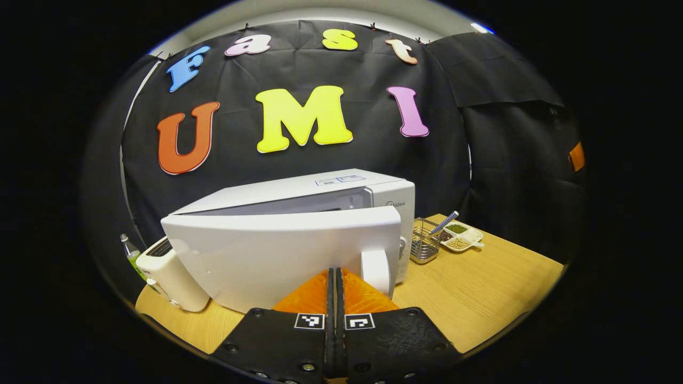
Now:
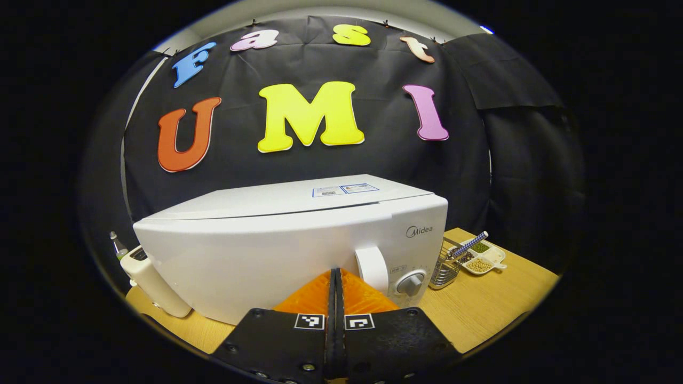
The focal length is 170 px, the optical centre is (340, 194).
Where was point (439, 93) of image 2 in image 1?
[420, 92]
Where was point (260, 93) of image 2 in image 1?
[256, 97]
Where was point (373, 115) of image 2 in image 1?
[360, 116]
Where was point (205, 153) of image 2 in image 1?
[206, 155]
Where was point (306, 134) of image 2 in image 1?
[300, 135]
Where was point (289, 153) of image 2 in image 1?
[286, 153]
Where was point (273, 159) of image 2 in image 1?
[272, 159]
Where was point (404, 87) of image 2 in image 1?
[388, 89]
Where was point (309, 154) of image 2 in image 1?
[304, 153]
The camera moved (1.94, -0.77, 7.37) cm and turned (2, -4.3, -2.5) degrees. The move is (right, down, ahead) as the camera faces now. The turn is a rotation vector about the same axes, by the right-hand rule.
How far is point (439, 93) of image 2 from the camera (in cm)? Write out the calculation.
Same point in image 1: (420, 92)
Lens distortion: too large to triangulate
Depth ~ 54.7 cm
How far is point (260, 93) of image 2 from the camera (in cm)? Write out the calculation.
Same point in image 1: (256, 97)
Lens distortion: too large to triangulate
Depth ~ 43.2 cm
